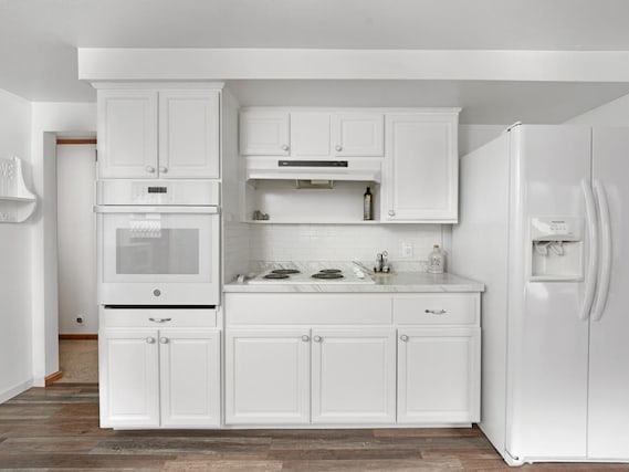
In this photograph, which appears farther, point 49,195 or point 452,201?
point 49,195

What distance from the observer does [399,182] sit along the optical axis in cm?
283

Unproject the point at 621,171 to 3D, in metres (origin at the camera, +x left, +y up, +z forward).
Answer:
(-1.67, 0.35, 2.02)

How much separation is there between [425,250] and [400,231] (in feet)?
0.85

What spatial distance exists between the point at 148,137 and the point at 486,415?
274 cm

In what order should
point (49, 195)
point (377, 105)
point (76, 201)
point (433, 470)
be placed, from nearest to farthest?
point (433, 470) < point (377, 105) < point (49, 195) < point (76, 201)

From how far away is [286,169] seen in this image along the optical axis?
9.00 ft

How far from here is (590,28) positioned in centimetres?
205

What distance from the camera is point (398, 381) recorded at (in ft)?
7.95

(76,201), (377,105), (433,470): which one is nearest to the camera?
(433,470)

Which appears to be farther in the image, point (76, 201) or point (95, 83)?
point (76, 201)

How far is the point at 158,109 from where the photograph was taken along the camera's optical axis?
241cm

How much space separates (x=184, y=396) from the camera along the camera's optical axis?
2.42 meters

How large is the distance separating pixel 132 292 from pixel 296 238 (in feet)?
4.23

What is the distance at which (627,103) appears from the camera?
251 centimetres

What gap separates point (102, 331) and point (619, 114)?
3.72 meters

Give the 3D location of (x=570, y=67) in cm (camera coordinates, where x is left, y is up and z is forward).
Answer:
(-158, 104, 231)

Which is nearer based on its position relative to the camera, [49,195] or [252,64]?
[252,64]

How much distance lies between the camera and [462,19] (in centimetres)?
197

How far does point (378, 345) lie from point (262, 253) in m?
1.25

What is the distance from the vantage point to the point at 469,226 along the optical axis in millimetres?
2727

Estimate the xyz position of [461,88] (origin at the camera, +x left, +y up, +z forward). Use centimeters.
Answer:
(-96, 96, 246)

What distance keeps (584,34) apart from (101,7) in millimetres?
2582
